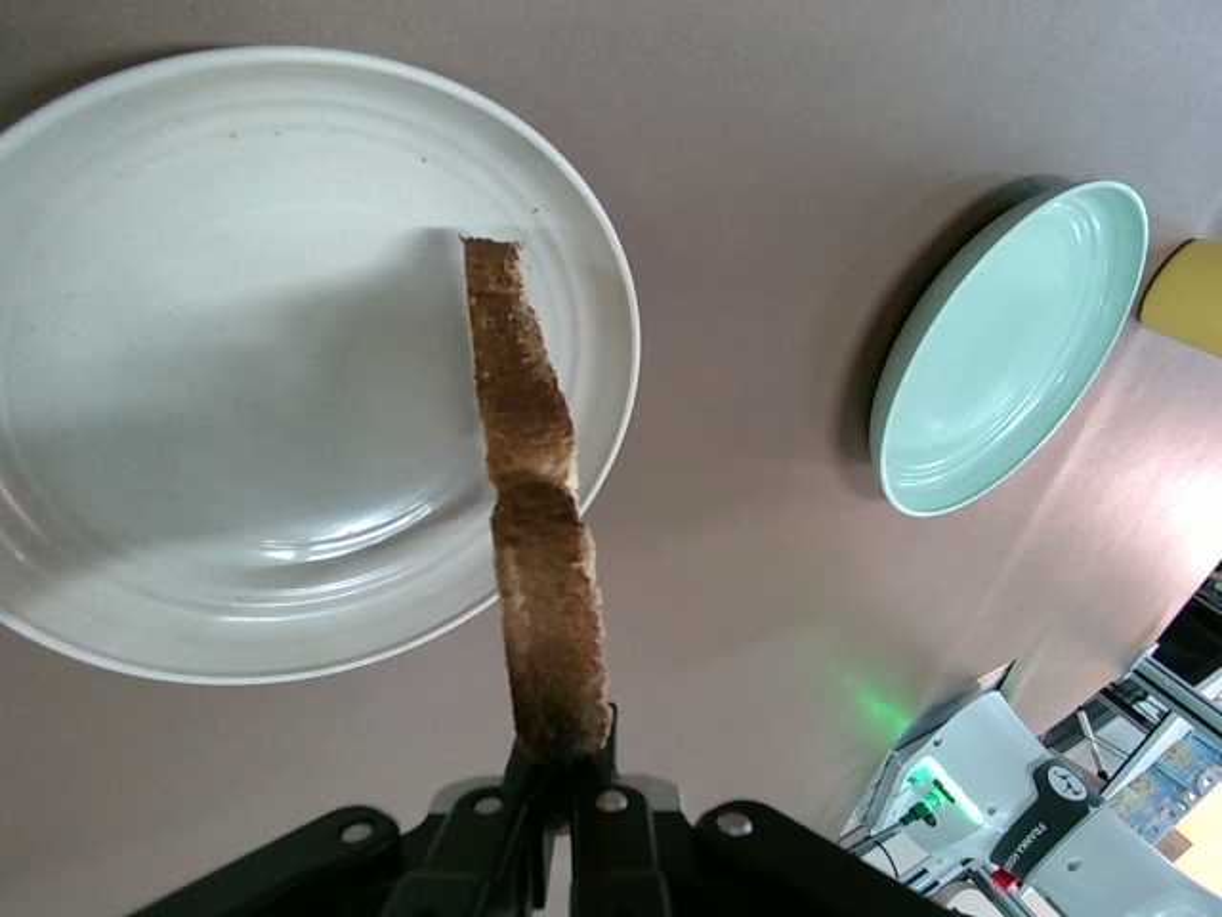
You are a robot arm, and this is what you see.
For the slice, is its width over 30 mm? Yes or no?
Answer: no
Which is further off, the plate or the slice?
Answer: the plate
